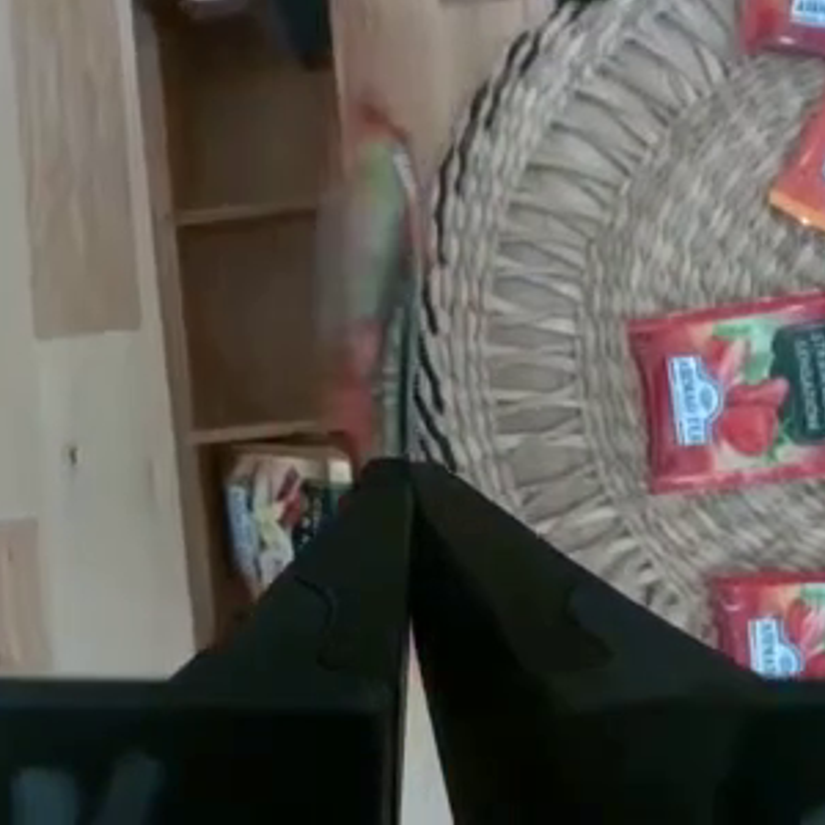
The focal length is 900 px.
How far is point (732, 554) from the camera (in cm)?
32.9
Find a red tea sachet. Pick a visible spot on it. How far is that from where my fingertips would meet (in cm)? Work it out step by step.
Where the fingertips would meet: at (405, 488), depth: about 10.9 cm
Red tea sachet: at (746, 367), depth: about 32.1 cm
Forward = object depth - fingertip depth = 32.1 - 10.9 = 21.2 cm
Right of the fingertips: about 14.3 cm
Down from the fingertips: about -0.7 cm
Straight-line distance = sqrt(forward^2 + right^2 + down^2) = sqrt(21.2^2 + 14.3^2 + (-0.7)^2) = 25.6 cm
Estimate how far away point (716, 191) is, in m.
0.33
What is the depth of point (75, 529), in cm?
36.6
